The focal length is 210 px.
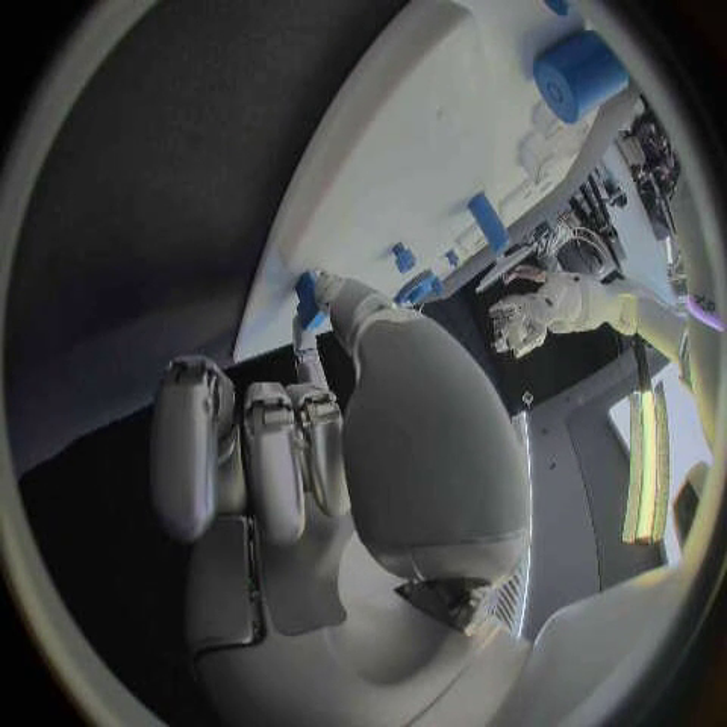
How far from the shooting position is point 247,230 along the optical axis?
0.257 ft

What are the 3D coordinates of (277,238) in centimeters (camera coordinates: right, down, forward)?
(-3.7, -4.6, 8.4)

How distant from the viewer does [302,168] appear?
0.06m

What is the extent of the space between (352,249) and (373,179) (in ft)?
0.13

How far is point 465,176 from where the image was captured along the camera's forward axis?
0.296ft

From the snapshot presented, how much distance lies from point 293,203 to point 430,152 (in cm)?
6.0

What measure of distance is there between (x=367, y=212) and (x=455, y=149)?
49mm

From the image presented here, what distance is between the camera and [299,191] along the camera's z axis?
68 millimetres

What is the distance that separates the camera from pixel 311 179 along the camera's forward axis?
6.4 cm

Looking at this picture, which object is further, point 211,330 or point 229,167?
point 211,330

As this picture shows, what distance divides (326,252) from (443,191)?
0.07 meters

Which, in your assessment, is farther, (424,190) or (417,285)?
(417,285)

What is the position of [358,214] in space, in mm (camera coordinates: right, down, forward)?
(0, -53, 81)

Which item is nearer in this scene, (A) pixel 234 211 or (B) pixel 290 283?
(A) pixel 234 211

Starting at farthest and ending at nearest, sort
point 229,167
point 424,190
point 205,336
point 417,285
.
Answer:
point 417,285 → point 205,336 → point 424,190 → point 229,167

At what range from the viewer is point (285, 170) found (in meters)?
0.07

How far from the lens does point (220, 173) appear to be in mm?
50

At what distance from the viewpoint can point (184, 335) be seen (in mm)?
102

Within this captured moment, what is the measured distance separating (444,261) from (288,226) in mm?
267

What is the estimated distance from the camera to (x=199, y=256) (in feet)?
0.23

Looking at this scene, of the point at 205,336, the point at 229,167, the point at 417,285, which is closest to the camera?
the point at 229,167

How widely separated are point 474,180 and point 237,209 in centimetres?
13.5

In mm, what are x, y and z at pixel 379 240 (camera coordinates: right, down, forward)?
(13, -57, 111)
